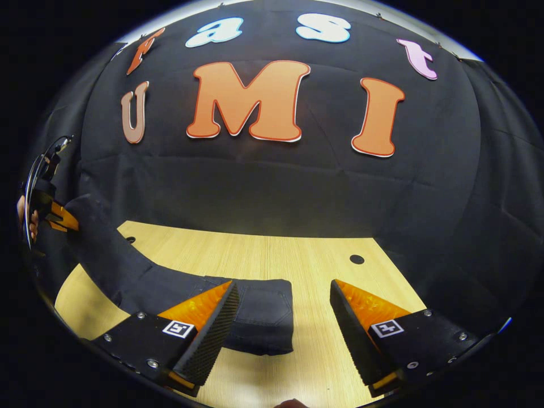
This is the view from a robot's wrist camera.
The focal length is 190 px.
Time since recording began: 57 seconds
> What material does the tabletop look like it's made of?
wood
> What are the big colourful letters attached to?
a black fabric backdrop
> How much is the distance from the wooden table located at (281, 260) to the point at (424, 222)?
0.626 meters
> For my depth test, please say which of the point at (293, 143) and the point at (173, 186) is the farther object.
The point at (173, 186)
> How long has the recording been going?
57 seconds
> Is the point at (304, 330) or is the wooden table located at (281, 260) the farther one from the camera?
The wooden table located at (281, 260)
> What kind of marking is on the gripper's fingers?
black and white square tags
